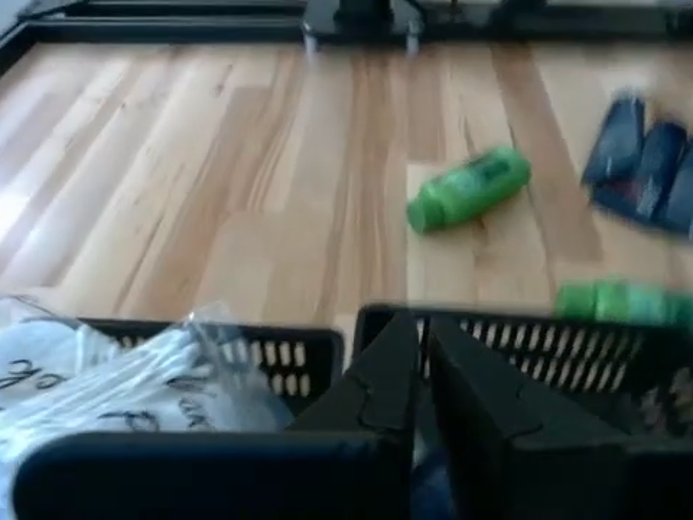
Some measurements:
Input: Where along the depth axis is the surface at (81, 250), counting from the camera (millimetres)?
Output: Close to 334 millimetres.
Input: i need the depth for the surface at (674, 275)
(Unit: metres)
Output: Looks like 0.284 metres.
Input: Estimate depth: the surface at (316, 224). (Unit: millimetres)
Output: Looks like 336 millimetres.
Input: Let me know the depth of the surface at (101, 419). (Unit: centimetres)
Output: That's 16.5 centimetres.
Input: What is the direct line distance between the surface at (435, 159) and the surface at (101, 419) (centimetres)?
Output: Best guess: 29.6 centimetres.
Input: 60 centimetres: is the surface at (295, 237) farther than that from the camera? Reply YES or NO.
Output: NO
